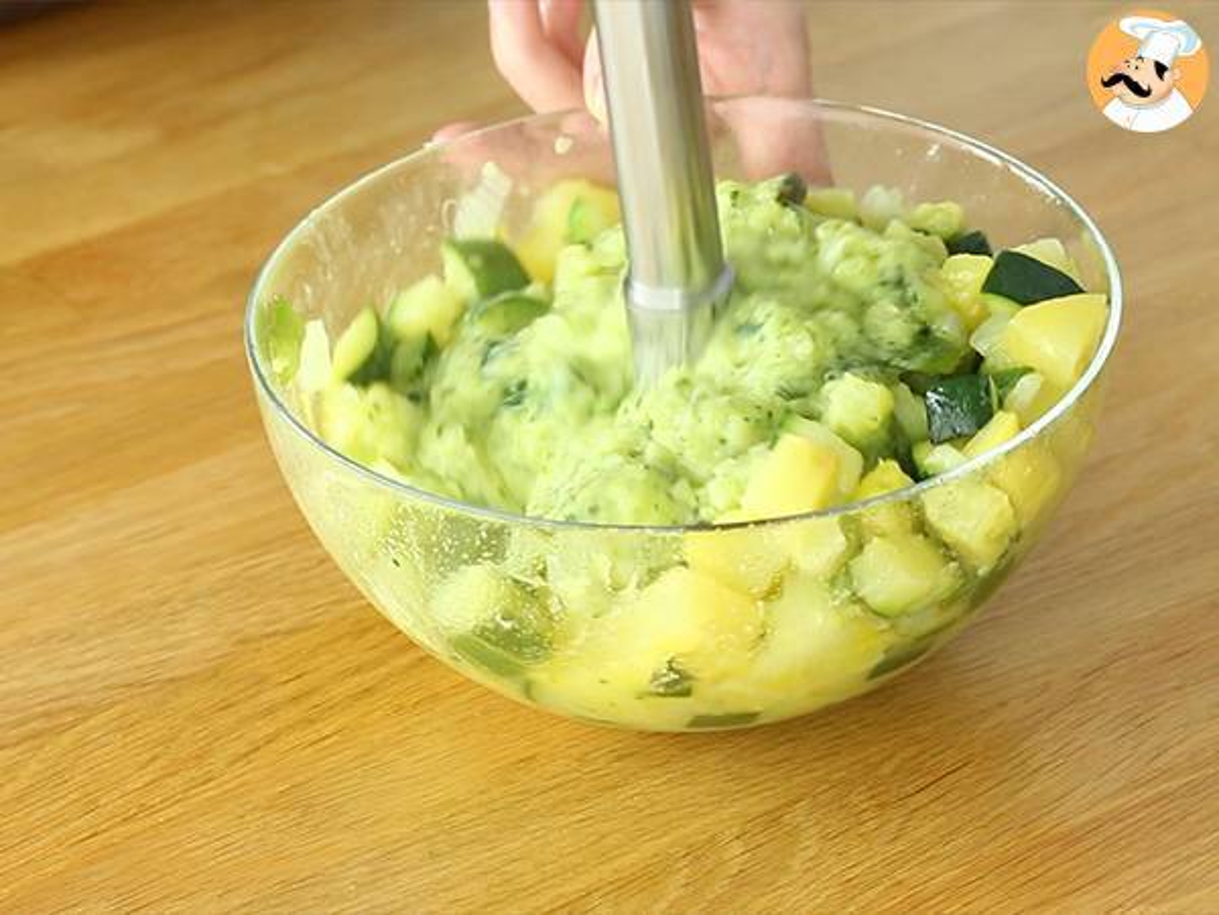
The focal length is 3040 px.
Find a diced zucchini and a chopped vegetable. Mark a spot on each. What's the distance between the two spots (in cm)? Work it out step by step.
Diced zucchini: at (494, 619), depth ≈ 76.8 cm
Chopped vegetable: at (1027, 279), depth ≈ 83.4 cm
Offset in the image plane ≈ 16.9 cm
Depth offset = 83.4 - 76.8 = 6.6 cm
Total distance = √(offset in the image plane² + depth offset²) = √(16.9² + 6.6²) = 18.1 cm
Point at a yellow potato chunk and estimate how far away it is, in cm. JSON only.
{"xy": [687, 627], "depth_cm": 74.7}
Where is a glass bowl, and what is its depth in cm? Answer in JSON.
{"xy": [655, 568], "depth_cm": 74.2}
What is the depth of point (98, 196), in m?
1.139
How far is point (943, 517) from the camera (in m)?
0.755
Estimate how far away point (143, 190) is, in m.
1.138
